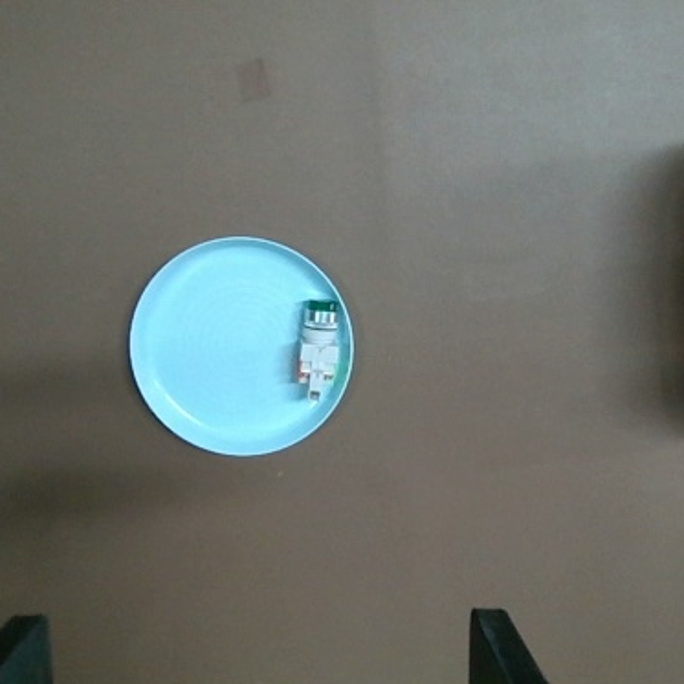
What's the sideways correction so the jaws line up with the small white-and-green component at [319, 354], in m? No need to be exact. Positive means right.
0.02

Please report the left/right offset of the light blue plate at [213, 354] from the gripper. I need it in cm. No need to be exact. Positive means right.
-7

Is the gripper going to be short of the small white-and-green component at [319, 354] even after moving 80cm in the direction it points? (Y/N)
N

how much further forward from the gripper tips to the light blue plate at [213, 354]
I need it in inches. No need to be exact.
17

